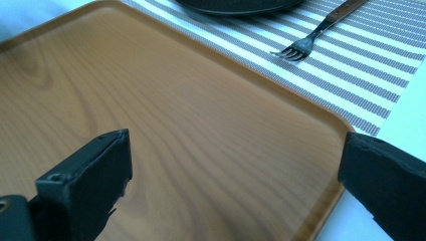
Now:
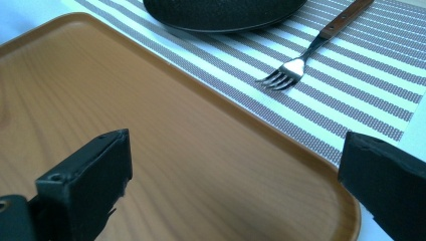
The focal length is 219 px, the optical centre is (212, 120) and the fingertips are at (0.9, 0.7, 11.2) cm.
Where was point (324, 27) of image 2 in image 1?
[329, 13]
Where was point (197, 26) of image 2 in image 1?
[216, 9]
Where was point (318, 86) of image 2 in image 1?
[325, 60]
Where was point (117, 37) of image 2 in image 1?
[144, 20]
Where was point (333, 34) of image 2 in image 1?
[338, 19]
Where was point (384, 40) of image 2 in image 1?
[384, 25]
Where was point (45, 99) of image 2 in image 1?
[83, 69]
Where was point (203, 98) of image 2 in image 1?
[223, 67]
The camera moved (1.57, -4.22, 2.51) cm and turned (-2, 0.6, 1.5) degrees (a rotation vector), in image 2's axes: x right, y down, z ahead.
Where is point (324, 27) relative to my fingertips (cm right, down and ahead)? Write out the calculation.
Match in image 1: (329, 13)
Lens distortion: small
Without the rotation = (329, 13) rotated by (2, -0.6, -1.5) degrees = (325, 1)
Disparity in y = 1 - 27 = -26 px
Pixels from centre = 1 - 120 = -119 px
Depth = (focal length * move down - pixels from centre * move ahead) / disparity = (219 * (-4.22) - (-119) * 2.51) / (-26) = (-924.18 - (-298.69)) / (-26) = -625.49 / (-26) = 24.1 cm
Right of the camera = (x - centre x) * depth / focal length = (324 - 212) * 24.1 / 219 = 12.3 cm
Down from the camera = (y - centre y) * depth / focal length = (27 - 120) * 24.1 / 219 = -10.2 cm
Offset = (right, down, depth) - fingertips = (12.3, -10.2, 24.1) - (0.9, 0.7, 11.2) = (11.4, -10.9, 12.9) cm
Between the fingers? no
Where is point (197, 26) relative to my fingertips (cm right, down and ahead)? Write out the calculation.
Match in image 1: (216, 9)
Lens distortion: small
Without the rotation = (216, 9) rotated by (2, -0.6, -1.5) degrees = (211, -1)
Disparity in y = -1 - 26 = -27 px
Pixels from centre = -1 - 120 = -121 px
Depth = (focal length * move down - pixels from centre * move ahead) / disparity = (219 * (-4.22) - (-121) * 2.51) / (-27) = (-924.18 - (-303.71)) / (-27) = -620.47 / (-27) = 23.0 cm
Right of the camera = (x - centre x) * depth / focal length = (197 - 212) * 23.0 / 219 = -1.6 cm
Down from the camera = (y - centre y) * depth / focal length = (26 - 120) * 23.0 / 219 = -9.9 cm
Offset = (right, down, depth) - fingertips = (-1.6, -9.9, 23.0) - (0.9, 0.7, 11.2) = (-2.5, -10.6, 11.8) cm
Between the fingers? no
